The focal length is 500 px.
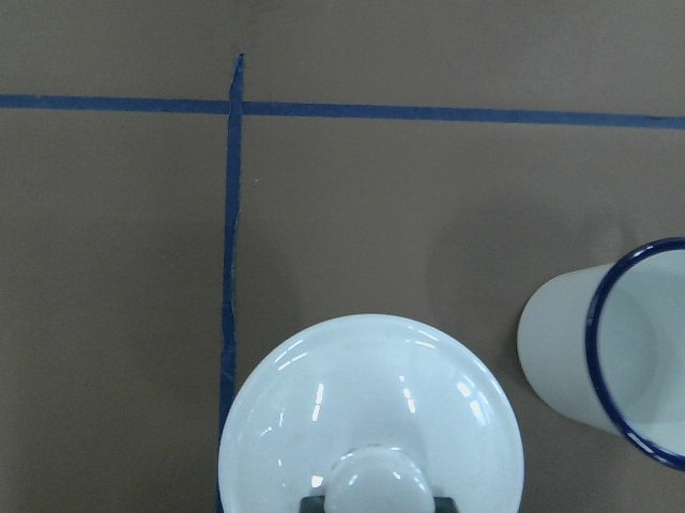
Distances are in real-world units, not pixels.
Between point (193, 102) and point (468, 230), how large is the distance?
206 mm

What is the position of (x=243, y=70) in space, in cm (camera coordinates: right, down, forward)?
(-6.8, -13.1, 34.3)

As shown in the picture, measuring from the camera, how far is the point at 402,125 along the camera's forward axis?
345 mm

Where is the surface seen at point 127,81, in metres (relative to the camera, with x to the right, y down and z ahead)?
(-0.146, -0.121, 0.338)

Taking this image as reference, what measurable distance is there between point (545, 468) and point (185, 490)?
9.06 inches

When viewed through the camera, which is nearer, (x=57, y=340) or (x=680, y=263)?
(x=680, y=263)

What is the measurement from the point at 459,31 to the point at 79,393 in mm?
355

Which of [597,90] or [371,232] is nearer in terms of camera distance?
[371,232]

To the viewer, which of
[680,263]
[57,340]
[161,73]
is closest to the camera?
[680,263]

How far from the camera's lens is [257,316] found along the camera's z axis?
32.2 centimetres

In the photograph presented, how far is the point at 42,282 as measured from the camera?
31.8cm

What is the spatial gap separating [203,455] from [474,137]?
0.910 feet

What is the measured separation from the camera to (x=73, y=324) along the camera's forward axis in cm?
31.7

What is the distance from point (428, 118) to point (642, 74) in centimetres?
16.3

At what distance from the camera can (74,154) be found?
0.33 m

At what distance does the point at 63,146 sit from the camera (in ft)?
1.08

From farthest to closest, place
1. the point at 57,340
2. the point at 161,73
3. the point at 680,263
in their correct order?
the point at 161,73 > the point at 57,340 > the point at 680,263

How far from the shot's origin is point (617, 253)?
0.34 metres

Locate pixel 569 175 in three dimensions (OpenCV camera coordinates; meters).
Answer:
(0.159, -0.058, 0.347)

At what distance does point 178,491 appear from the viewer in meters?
0.31

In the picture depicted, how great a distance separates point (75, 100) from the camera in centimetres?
33.3

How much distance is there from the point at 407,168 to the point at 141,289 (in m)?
0.19

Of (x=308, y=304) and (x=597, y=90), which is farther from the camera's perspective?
(x=597, y=90)
